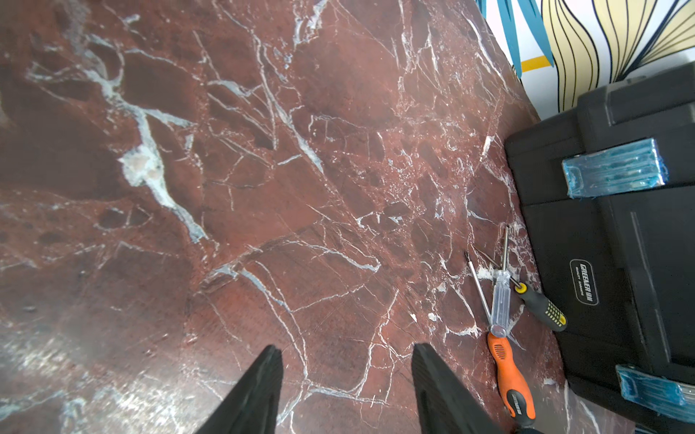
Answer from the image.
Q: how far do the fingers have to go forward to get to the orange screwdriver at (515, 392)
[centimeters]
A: 9.8
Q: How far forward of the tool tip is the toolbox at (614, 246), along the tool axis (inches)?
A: 6.7
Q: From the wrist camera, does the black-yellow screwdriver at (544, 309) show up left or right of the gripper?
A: right
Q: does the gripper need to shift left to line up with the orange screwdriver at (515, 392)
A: No
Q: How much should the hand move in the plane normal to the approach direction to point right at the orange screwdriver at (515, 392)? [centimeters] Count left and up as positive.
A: (-19.1, -20.4)
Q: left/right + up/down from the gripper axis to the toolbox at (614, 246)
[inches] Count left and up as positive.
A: (-12.0, -2.6)
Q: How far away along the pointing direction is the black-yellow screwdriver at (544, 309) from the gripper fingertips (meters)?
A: 0.174
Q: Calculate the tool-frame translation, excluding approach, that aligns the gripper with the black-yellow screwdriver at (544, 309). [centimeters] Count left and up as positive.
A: (-26.5, -16.4)
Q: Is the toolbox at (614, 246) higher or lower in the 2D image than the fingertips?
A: Higher
